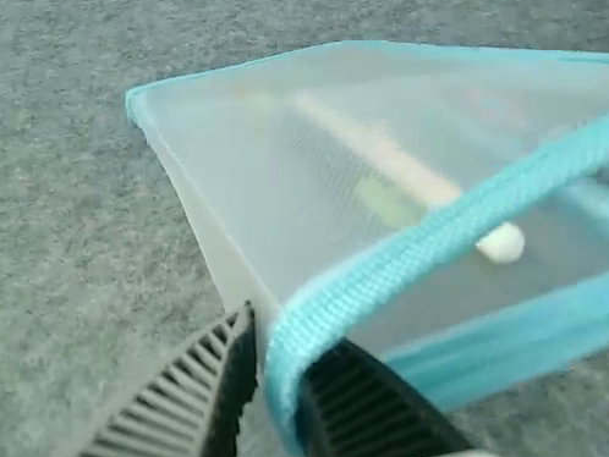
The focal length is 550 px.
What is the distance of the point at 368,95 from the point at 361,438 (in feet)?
0.58

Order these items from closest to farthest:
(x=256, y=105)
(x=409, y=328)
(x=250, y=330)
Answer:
1. (x=250, y=330)
2. (x=409, y=328)
3. (x=256, y=105)

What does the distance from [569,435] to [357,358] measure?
109 millimetres

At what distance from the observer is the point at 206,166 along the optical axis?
20.5cm

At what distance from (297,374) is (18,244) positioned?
180 millimetres

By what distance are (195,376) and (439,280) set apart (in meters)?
0.11

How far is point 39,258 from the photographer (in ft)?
0.75

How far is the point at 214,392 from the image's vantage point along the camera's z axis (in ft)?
0.31

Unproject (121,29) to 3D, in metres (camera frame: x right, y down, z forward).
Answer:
(-0.105, -0.114, 0.322)

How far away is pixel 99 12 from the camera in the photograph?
333 millimetres

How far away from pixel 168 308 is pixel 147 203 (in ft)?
0.18

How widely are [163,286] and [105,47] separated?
167mm

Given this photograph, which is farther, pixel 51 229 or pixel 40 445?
pixel 51 229

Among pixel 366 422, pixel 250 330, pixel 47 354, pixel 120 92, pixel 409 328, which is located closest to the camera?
pixel 366 422

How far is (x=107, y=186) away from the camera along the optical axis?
0.25 m

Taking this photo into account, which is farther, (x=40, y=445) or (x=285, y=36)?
(x=285, y=36)

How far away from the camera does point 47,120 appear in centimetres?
28.0

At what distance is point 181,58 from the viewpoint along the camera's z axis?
305 mm

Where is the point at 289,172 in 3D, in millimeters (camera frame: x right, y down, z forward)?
(-5, -20, 195)

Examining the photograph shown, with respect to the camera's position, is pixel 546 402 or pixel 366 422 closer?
pixel 366 422

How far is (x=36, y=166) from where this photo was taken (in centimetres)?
26.1

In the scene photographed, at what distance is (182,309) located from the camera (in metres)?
0.21

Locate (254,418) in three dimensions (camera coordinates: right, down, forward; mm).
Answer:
(-16, 63, 183)
